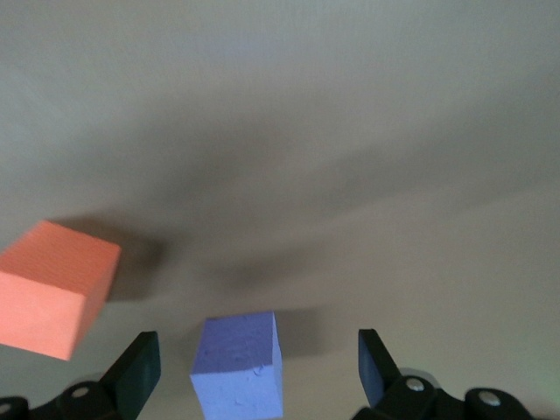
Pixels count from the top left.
Please tell me whether point (544, 351) or point (531, 38) is farther from the camera.
Answer:
Point (544, 351)
Please tell me whether point (326, 59) or point (323, 344) is farther from the camera.
Answer:
Point (323, 344)
Calculate the distance from point (544, 351) to point (323, 344).
Answer:
0.219m
Given 0.1m, is point (43, 245) nearer the camera than that? True or false?
Answer:
False
Report the point-to-point distance between point (326, 59) and point (531, 38).
Answer:
0.127m
For this image, determine the depth of point (474, 159).
Answer:
0.241m
I want to know how far point (404, 82) is from the camera.
Answer:
0.217m
How distant is point (404, 82) from point (474, 159)?
Answer:
0.078m
